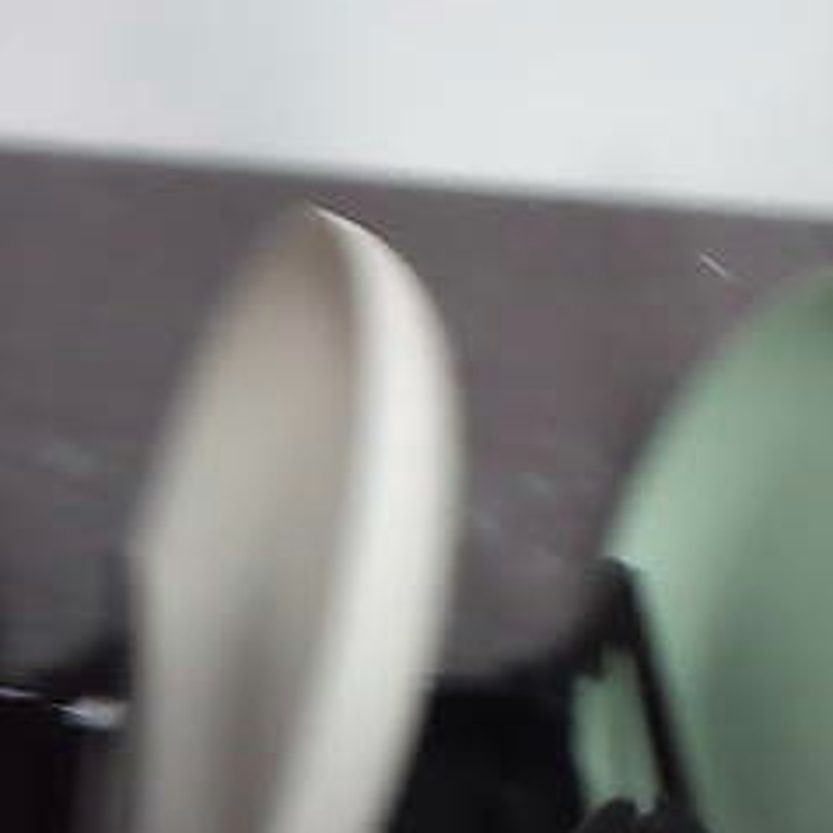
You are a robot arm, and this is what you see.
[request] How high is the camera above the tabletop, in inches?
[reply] 16.0 inches
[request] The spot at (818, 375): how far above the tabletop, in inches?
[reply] 5.6 inches
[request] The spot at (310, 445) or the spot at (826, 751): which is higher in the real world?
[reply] the spot at (310, 445)
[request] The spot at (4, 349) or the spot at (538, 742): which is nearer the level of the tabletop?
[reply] the spot at (4, 349)
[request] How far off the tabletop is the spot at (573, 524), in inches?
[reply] 0.0 inches
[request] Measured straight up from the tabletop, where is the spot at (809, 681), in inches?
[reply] 3.4 inches
